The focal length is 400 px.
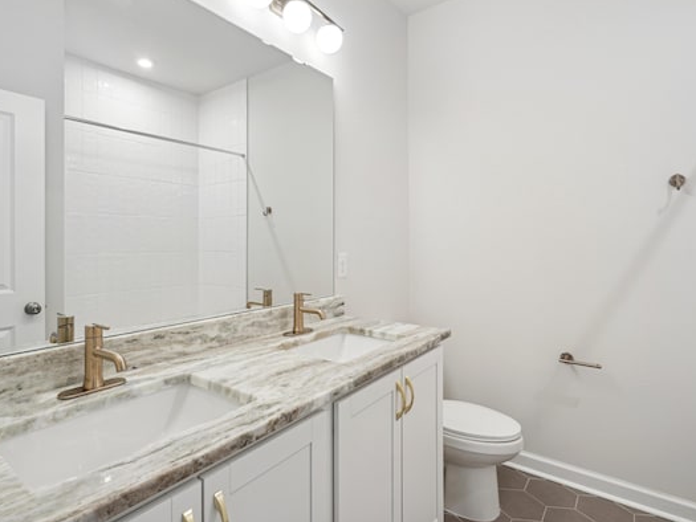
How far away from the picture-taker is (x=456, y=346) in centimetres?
232

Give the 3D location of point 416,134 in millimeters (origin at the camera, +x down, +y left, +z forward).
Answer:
(-773, -416, 2419)

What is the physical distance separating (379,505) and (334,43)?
5.84ft

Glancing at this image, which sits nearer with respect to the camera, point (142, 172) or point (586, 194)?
point (142, 172)

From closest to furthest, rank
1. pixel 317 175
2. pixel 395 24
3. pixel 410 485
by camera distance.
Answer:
pixel 410 485 < pixel 317 175 < pixel 395 24

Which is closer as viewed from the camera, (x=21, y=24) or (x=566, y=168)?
(x=21, y=24)

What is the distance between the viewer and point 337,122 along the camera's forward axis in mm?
1898

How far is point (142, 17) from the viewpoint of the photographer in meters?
1.14

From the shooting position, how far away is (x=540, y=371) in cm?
208

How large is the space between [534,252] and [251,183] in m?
1.47

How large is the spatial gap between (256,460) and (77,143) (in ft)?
2.95

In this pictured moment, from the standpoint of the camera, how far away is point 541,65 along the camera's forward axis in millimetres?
2025

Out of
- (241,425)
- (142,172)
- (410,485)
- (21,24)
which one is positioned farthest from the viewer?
(410,485)

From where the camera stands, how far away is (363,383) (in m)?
1.09

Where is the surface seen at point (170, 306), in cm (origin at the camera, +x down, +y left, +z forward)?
(14, 55, 120)

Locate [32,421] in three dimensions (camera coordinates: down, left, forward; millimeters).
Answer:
(311, 610, 742)

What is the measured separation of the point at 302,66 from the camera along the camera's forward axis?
5.56 ft

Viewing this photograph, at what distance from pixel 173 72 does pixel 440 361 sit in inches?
54.8

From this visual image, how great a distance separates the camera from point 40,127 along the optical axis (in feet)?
3.00

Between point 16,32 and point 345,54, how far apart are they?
4.54 ft

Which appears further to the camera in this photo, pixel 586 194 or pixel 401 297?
pixel 401 297

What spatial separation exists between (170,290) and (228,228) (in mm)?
304

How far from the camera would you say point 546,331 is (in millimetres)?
2050
